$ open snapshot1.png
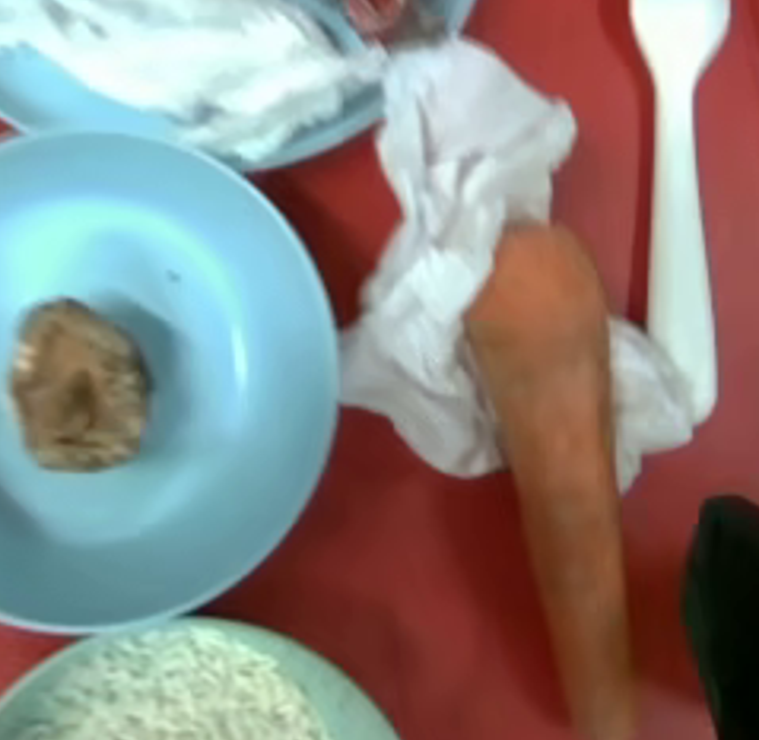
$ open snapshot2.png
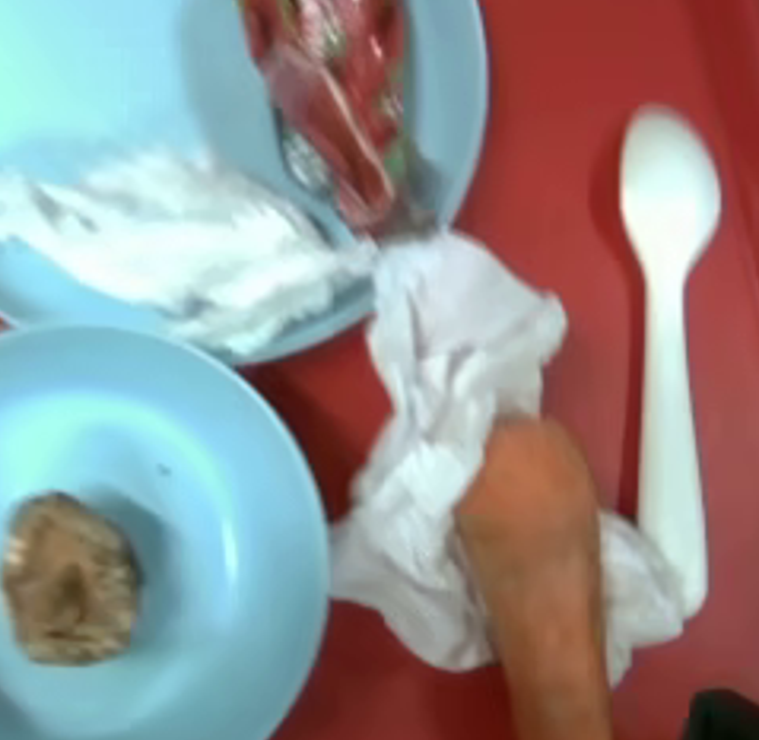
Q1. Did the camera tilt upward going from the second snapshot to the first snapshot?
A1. no

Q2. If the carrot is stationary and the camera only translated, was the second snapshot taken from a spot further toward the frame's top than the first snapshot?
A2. yes

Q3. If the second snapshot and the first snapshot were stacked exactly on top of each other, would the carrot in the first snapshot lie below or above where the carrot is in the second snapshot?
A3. above

